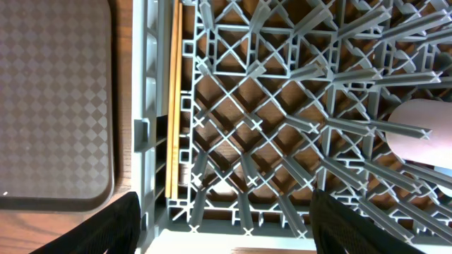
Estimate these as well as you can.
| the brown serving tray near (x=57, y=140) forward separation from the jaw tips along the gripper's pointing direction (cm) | 19 |
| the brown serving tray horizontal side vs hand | left |
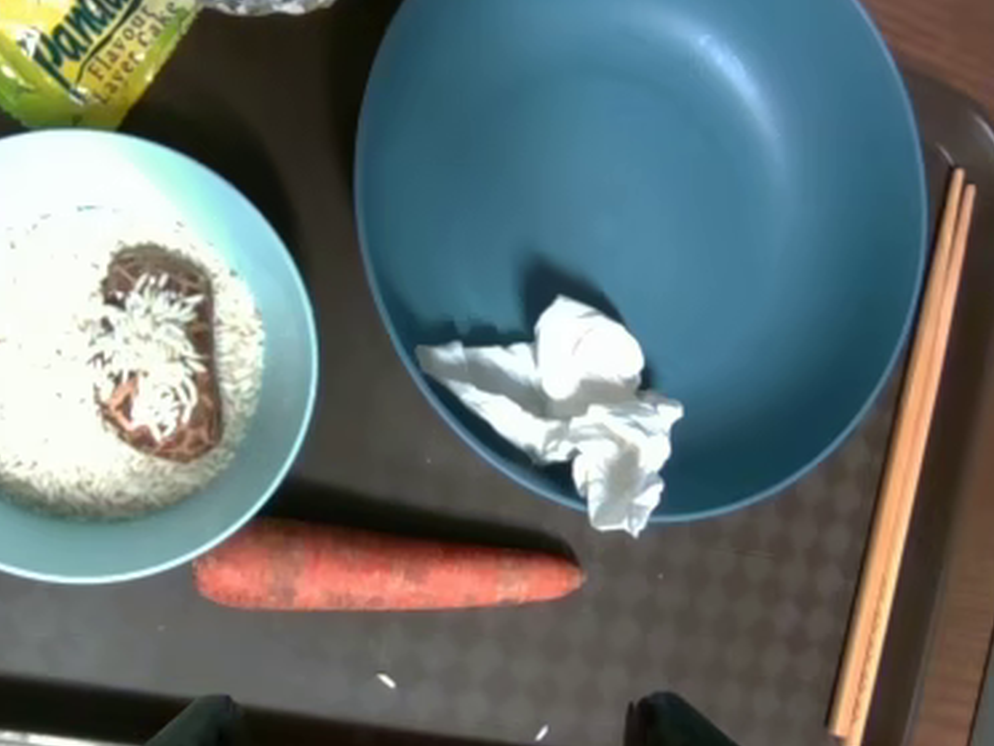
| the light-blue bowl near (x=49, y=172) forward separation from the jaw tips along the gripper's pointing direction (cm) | 18 |
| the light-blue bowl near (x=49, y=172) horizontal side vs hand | left |
